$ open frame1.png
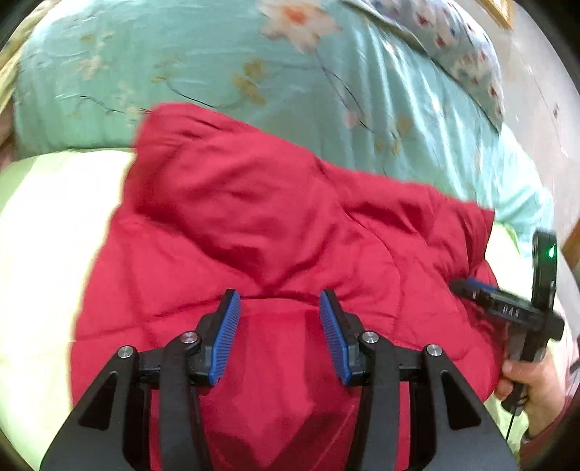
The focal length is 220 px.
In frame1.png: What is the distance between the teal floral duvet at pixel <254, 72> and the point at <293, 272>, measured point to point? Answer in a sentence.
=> The distance of the teal floral duvet at pixel <254, 72> from the point at <293, 272> is about 25.0 centimetres.
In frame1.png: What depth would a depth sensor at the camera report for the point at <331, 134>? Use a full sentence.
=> The distance from the camera to the point at <331, 134> comes out to 30.9 centimetres.
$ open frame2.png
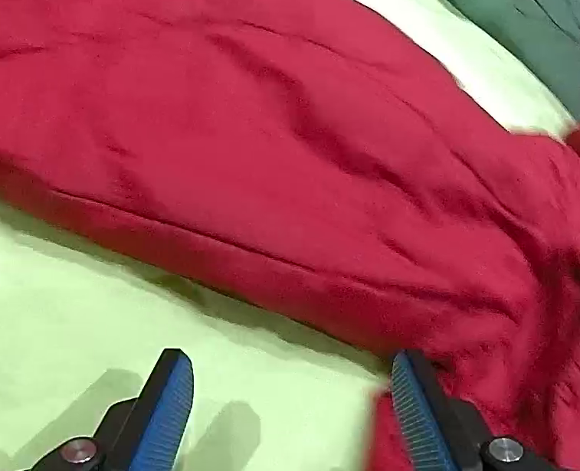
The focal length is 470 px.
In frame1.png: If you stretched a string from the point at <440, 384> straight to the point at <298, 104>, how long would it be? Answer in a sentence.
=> The distance from the point at <440, 384> to the point at <298, 104> is 32.0 centimetres.
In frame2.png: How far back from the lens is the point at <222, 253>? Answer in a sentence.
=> The camera sees the point at <222, 253> at a depth of 13.9 centimetres.
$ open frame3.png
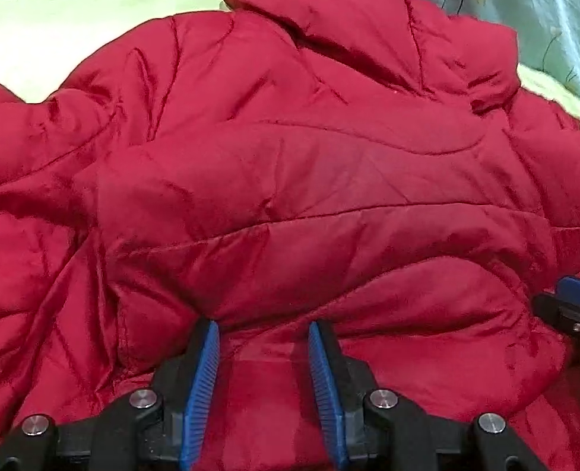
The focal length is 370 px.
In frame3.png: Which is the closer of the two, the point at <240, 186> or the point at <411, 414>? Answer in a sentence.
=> For the point at <240, 186> versus the point at <411, 414>, closer to the camera is the point at <411, 414>.
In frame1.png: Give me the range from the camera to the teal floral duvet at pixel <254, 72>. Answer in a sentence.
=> The teal floral duvet at pixel <254, 72> is at a depth of 22.7 centimetres.
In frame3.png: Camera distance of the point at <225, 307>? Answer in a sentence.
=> The distance between the lens and the point at <225, 307> is 11.0 centimetres.
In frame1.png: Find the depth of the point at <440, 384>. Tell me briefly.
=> The point at <440, 384> sits 4.5 centimetres from the camera.
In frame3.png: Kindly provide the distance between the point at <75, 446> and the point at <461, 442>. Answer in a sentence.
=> The distance of the point at <75, 446> from the point at <461, 442> is about 8.6 centimetres.
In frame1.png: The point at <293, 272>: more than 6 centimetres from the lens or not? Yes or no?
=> yes
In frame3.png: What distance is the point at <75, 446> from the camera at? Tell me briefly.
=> The point at <75, 446> is at a depth of 6.0 centimetres.
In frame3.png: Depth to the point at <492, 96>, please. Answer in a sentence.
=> From where the picture was taken, the point at <492, 96> is about 24.7 centimetres away.
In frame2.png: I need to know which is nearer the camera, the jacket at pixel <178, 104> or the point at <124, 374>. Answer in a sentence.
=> When the jacket at pixel <178, 104> and the point at <124, 374> are compared by distance to the camera, the closer is the point at <124, 374>.
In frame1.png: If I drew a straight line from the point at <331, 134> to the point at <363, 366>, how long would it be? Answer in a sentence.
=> The straight-line distance between the point at <331, 134> and the point at <363, 366> is 32.1 centimetres.
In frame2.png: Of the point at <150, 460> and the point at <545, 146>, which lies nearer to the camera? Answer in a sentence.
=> Of the point at <150, 460> and the point at <545, 146>, the camera is closer to the point at <150, 460>.
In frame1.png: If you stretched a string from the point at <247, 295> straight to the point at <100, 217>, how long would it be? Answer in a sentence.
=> Between the point at <247, 295> and the point at <100, 217>, the distance is 21.4 centimetres.
